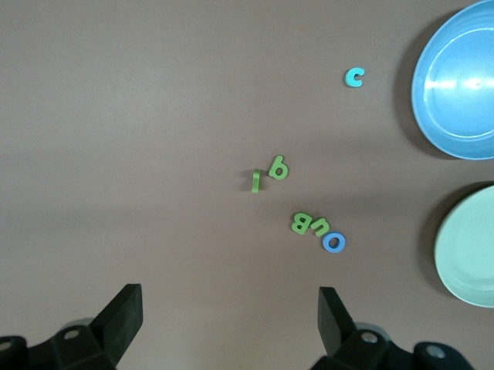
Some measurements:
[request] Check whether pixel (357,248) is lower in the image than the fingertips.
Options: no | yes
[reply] no
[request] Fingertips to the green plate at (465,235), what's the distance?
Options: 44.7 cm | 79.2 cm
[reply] 44.7 cm
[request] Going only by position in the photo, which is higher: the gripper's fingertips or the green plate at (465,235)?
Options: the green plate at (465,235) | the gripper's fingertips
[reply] the green plate at (465,235)
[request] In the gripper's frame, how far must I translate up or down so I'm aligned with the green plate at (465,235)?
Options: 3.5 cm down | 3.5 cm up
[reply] 3.5 cm down
